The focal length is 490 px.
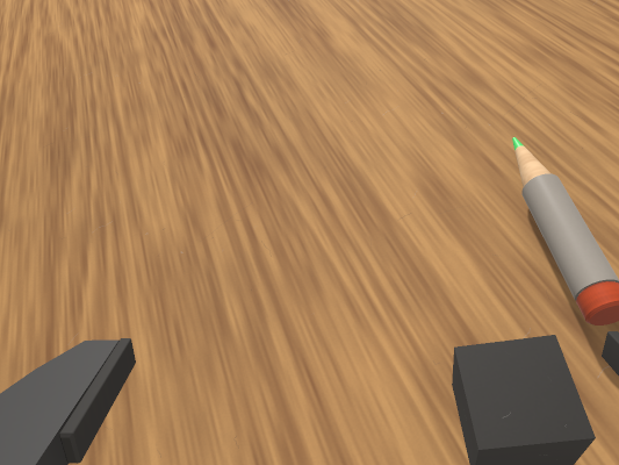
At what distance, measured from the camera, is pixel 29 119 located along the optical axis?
31.7 cm

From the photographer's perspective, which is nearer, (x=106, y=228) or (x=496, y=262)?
(x=496, y=262)

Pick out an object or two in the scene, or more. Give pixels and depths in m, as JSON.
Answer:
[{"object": "block", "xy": [518, 407], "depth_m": 0.123}, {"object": "marker", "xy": [571, 243], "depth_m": 0.165}]

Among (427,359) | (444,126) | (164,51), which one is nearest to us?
(427,359)

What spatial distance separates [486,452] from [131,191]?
0.665 feet

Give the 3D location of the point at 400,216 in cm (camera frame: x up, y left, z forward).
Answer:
(0.7, -3.8, 20.6)

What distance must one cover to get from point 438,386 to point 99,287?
147mm

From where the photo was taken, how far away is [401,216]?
0.675 ft

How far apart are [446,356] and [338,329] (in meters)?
0.039

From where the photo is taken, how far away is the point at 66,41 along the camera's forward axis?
38.0cm

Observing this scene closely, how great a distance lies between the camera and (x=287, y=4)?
34.8 cm

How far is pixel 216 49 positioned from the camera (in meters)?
0.327

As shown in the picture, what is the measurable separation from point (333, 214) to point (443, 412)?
94 millimetres

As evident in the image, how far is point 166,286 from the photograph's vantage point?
0.208 meters

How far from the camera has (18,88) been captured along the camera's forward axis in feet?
1.136

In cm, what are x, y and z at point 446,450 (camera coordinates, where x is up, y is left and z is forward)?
(-6.6, -4.1, 14.6)

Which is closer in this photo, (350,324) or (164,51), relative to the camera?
(350,324)

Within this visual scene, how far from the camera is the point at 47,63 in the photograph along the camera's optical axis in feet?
1.190
